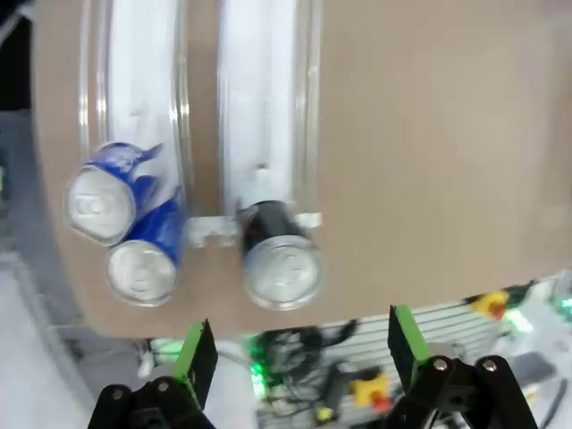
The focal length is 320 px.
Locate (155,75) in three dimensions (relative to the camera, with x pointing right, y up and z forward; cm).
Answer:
(-13.0, 14.7, 26.2)

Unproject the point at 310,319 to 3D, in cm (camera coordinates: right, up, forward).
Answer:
(2.4, -12.0, 42.5)

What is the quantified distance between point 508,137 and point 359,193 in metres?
0.249

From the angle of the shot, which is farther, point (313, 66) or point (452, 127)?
point (452, 127)

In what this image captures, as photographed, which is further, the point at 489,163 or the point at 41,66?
the point at 489,163

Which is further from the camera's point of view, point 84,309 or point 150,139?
point 84,309

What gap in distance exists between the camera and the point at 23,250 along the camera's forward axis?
1.143 m

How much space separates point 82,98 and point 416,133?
0.365 metres

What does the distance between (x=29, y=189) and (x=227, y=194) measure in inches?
50.66

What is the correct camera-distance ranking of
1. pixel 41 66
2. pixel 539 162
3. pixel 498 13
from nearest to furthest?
1. pixel 41 66
2. pixel 498 13
3. pixel 539 162

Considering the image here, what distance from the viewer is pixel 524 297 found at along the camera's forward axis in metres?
0.699

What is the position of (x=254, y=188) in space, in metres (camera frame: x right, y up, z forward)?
(-0.037, 0.042, 0.312)

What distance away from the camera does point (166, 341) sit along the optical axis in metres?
0.551

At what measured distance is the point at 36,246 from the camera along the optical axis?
115.2 centimetres

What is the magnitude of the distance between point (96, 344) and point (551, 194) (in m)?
1.908

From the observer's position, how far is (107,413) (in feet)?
0.252

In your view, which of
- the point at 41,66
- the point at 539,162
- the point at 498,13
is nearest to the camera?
the point at 41,66

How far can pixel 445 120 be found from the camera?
348 millimetres

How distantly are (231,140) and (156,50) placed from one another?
0.117 meters

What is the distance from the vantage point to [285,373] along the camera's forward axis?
1.941 ft

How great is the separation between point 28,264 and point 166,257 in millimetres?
1535

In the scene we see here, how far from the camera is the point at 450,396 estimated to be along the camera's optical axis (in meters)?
0.087

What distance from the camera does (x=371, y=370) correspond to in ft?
2.263
